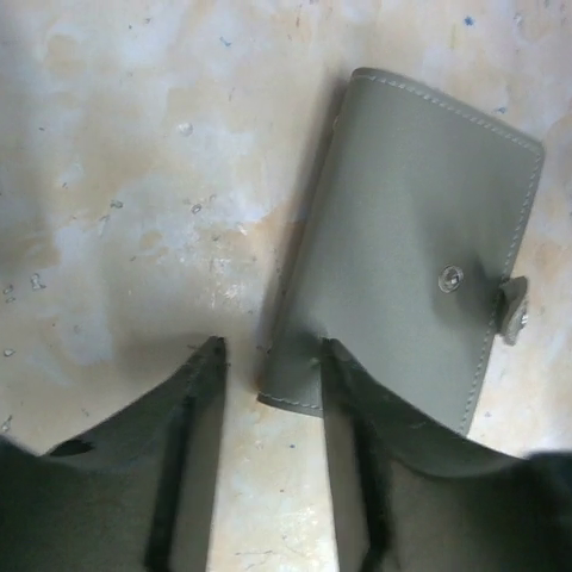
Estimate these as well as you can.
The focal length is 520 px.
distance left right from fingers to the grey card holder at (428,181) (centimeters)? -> 4.8 right
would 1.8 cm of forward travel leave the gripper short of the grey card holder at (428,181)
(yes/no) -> yes
